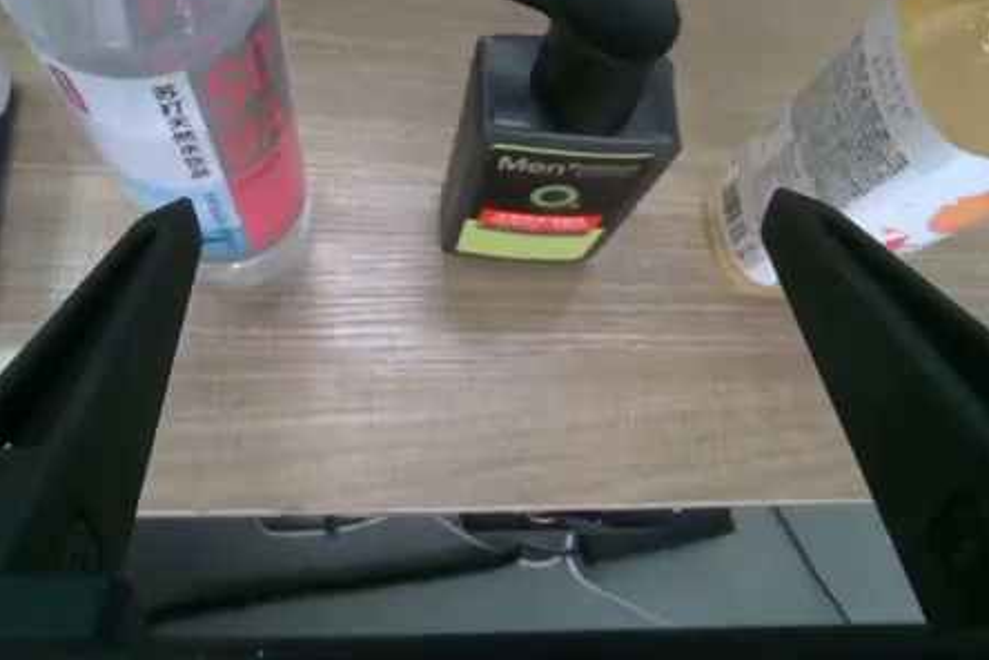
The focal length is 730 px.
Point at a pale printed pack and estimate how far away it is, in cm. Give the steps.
Position in the image: (856, 150)
Opposite edges: (793, 106), (930, 243)
Size in the image = sqrt((930 - 793)^2 + (243 - 106)^2) = 194 px
True size ≈ 6.2 cm
Depth = focal length * true size / size in the image = 730 * 6.2 / 194 = 23.3 cm
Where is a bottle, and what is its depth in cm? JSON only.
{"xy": [569, 132], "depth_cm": 20.8}
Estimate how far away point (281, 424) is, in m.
0.267
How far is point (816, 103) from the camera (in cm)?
24.2
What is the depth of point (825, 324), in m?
0.106
